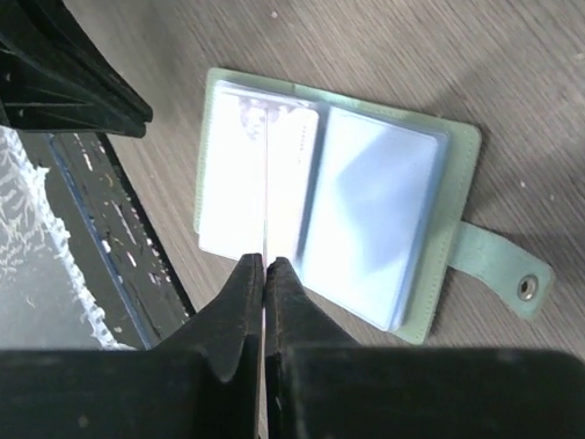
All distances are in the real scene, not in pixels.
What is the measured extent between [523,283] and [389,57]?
113 mm

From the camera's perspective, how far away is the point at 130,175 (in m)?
0.364

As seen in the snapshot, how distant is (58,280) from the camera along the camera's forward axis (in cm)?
45.5

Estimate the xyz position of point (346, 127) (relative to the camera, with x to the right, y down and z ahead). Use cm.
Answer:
(2.5, -4.2, 22.8)

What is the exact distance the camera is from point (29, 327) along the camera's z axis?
1.685 feet

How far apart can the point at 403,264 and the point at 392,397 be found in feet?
0.648

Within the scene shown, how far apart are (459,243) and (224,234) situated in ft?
0.412

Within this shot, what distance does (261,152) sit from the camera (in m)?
0.255

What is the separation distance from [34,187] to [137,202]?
14.6 centimetres

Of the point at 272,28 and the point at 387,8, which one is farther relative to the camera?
the point at 272,28

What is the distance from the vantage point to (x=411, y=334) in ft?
0.774

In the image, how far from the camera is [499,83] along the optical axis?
0.659 ft

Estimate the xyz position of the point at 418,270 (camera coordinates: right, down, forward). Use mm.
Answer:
(56, 22, 225)

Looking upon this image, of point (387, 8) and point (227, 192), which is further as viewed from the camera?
point (227, 192)

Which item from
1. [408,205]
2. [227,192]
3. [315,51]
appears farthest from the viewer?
[227,192]

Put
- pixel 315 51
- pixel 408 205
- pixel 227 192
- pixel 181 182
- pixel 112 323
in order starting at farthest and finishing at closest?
1. pixel 112 323
2. pixel 181 182
3. pixel 227 192
4. pixel 315 51
5. pixel 408 205

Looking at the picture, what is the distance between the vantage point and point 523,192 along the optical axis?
8.05 inches

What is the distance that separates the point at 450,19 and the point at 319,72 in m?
0.068

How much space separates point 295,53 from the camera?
0.256 metres

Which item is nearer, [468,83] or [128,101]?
[468,83]

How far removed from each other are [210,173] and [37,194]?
10.00 inches

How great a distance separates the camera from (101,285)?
40.9 cm

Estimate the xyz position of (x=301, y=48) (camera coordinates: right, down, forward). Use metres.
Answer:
(0.005, -0.088, 0.254)
